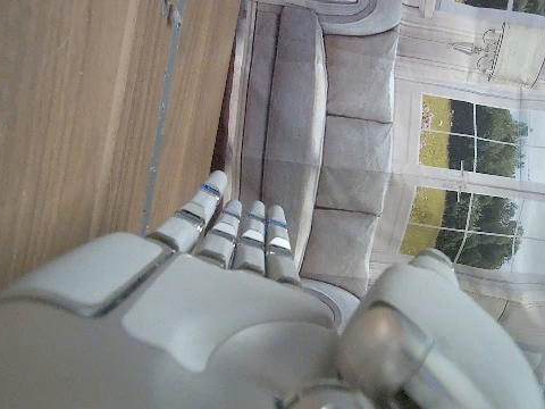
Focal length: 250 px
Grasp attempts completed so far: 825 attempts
I need to know if pixel (345, 265) is closer than 90 centimetres to the camera. True or false?

true

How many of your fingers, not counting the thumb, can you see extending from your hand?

Four of my fingers are visible, not counting the thumb.

Please report the distance between the lens and the desk @ (42, 135). I need it in centimeters. Round it. Spell it out.

sixteen centimetres

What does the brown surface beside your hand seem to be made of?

Wood or wood-look laminate

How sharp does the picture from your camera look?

Somewhat soft and hazy

Please verify whether the lens is less than 76 centimetres from pixel (377, 84). True or false?

true

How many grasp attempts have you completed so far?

I have completed 825 grasp attempts so far.

